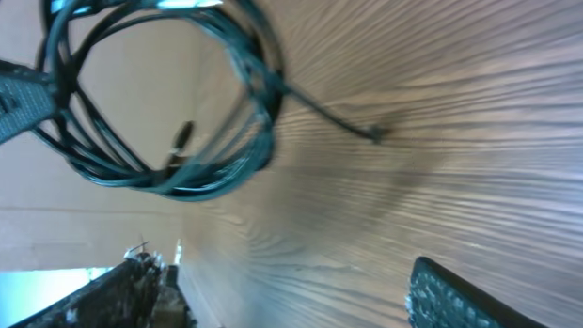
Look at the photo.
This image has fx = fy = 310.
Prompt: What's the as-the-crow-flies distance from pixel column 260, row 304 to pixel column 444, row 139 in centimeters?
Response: 33 centimeters

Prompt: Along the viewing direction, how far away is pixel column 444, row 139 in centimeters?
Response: 21 centimeters

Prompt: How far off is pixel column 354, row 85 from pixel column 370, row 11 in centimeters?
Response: 7 centimeters

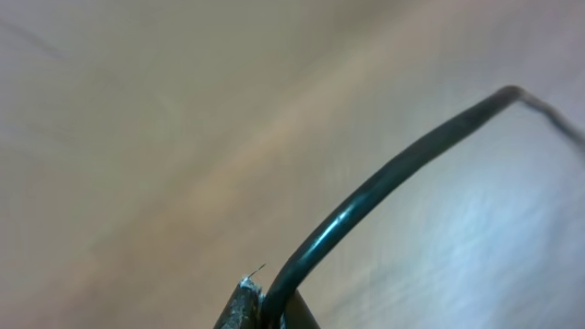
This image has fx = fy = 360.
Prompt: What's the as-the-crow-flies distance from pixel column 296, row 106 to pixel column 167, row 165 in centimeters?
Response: 21 centimeters

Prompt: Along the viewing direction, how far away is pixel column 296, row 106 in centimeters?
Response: 46 centimeters

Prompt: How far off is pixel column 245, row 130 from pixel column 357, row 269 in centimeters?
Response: 25 centimeters

